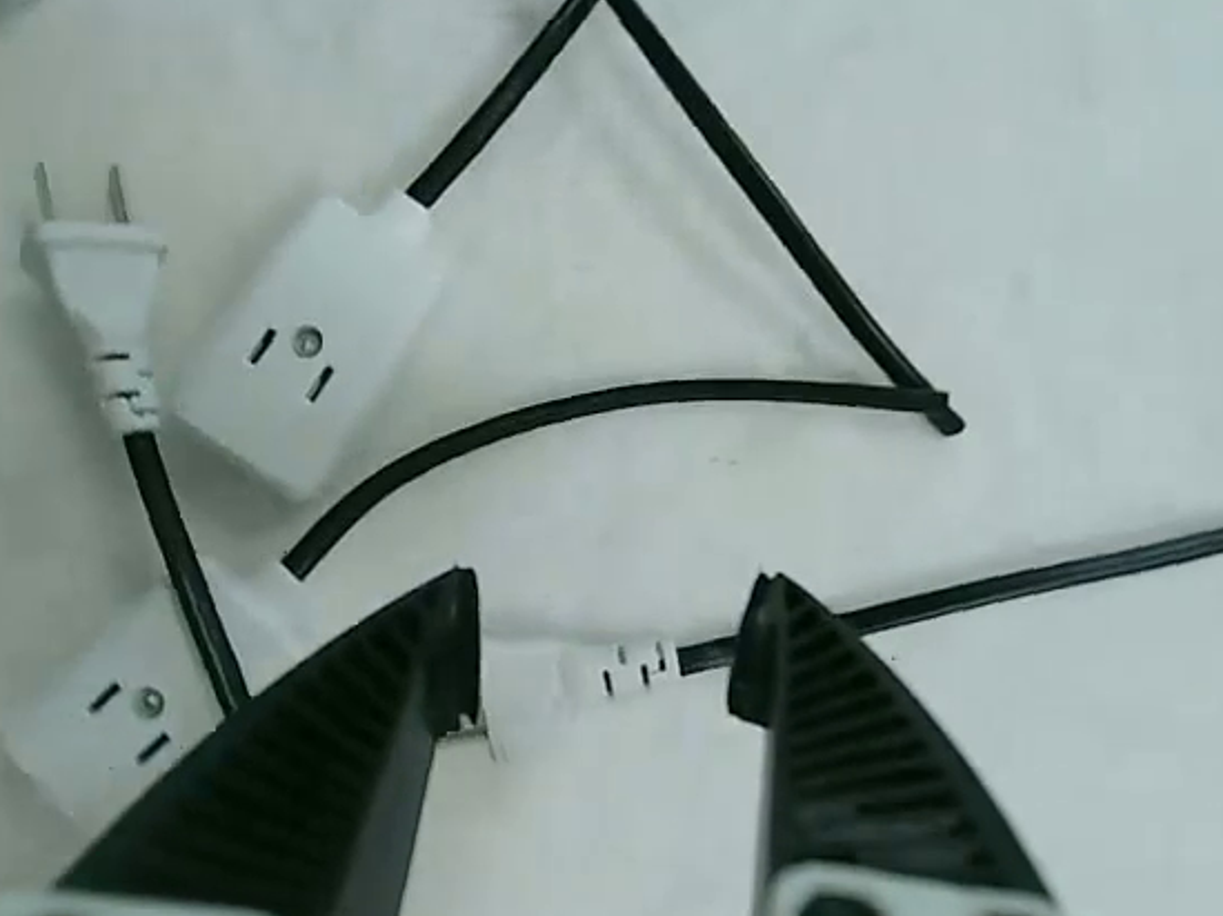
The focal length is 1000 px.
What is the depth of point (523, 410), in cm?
18.9
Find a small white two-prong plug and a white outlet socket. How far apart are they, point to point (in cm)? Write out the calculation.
Small white two-prong plug: pixel (98, 270), depth: about 17.6 cm
White outlet socket: pixel (296, 365), depth: about 17.6 cm
Gap across the image: about 3.8 cm
Depth gap = 17.6 - 17.6 = 0.0 cm
Distance = sqrt(gap across the image^2 + depth gap^2) = sqrt(3.8^2 + 0.0^2) = 3.8 cm
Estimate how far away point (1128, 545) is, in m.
0.193
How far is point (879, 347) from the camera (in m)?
0.190
